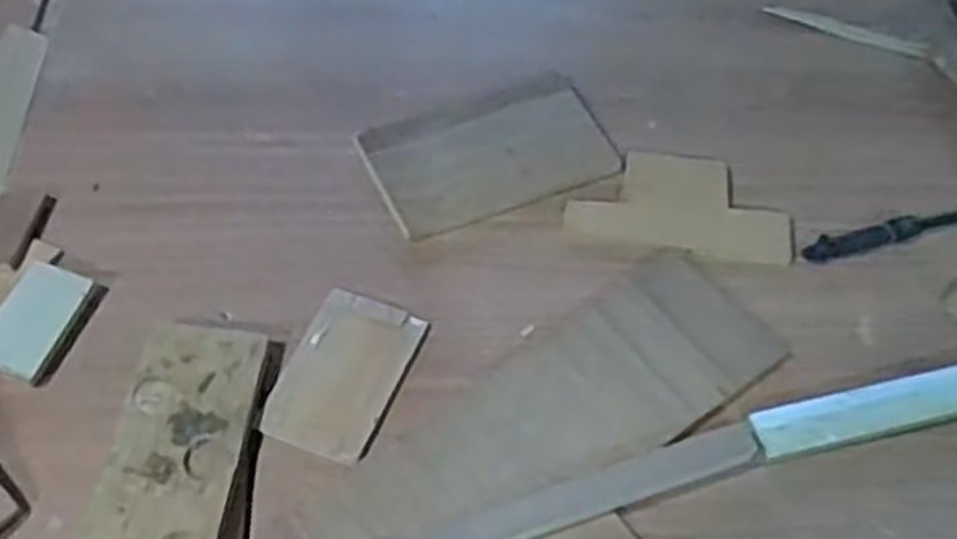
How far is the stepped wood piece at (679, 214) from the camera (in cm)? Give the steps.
Opposite edges: (566, 203), (794, 242)
Actual span ≈ 20.9 cm
Apparent span = √((794 − 566)² + (242 − 203)²) = 231 px
Focal length ≈ 1020 px
Depth = focal length × actual span / apparent span = 1020 × 20.9 / 231 = 92.3 cm
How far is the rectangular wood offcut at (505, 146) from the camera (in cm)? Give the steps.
Opposite edges: (378, 190), (598, 122)
Actual span ≈ 21.5 cm
Apparent span = √((598 − 378)² + (190 − 122)²) = 230 px
Depth = focal length × actual span / apparent span = 1020 × 21.5 / 230 = 95.3 cm
